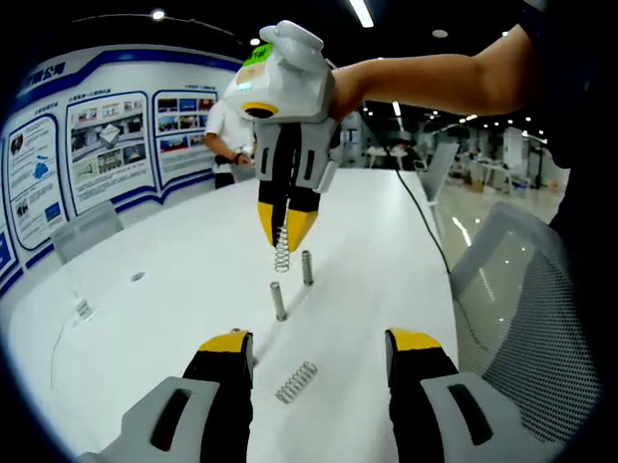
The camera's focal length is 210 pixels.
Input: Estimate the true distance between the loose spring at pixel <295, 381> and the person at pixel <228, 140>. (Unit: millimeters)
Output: 1503 mm.
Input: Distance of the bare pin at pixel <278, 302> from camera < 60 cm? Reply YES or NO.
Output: YES.
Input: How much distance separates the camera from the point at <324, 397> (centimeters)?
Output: 16.0 cm.
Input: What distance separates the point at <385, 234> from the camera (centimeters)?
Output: 48.9 cm.
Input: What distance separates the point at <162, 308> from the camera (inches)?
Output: 11.0 in.
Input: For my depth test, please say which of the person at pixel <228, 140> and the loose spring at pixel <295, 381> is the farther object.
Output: The person.
